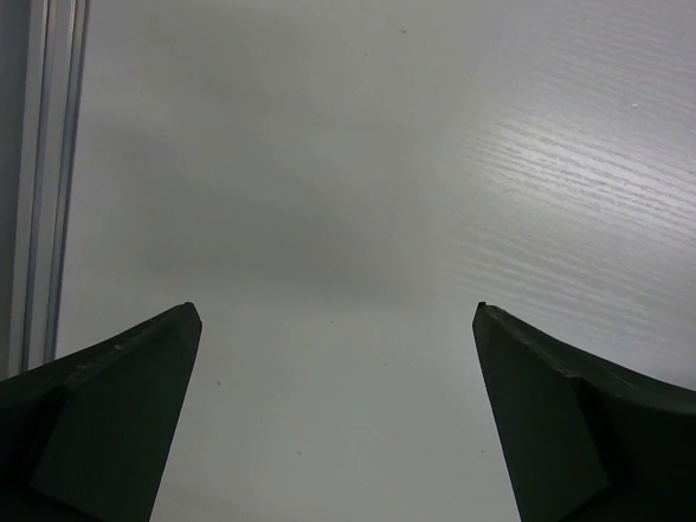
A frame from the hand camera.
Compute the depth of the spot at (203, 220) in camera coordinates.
Estimated at 26.4 centimetres.
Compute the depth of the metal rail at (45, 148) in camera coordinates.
Estimated at 26.4 centimetres.
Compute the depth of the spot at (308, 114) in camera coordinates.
Estimated at 24.0 centimetres.
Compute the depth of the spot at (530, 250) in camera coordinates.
Estimated at 24.6 centimetres.
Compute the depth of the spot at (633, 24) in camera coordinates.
Estimated at 21.0 centimetres.
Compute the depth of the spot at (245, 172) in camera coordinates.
Estimated at 25.3 centimetres.
